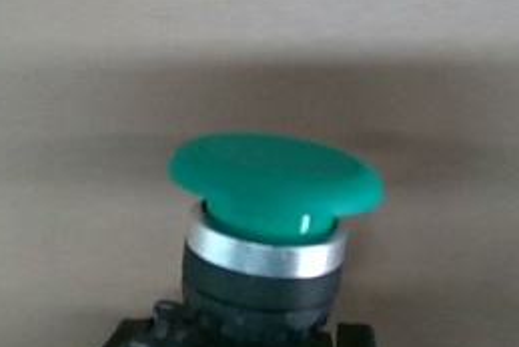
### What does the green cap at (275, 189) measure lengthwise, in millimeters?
38 mm

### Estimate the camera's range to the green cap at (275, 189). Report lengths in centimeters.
13.4 cm

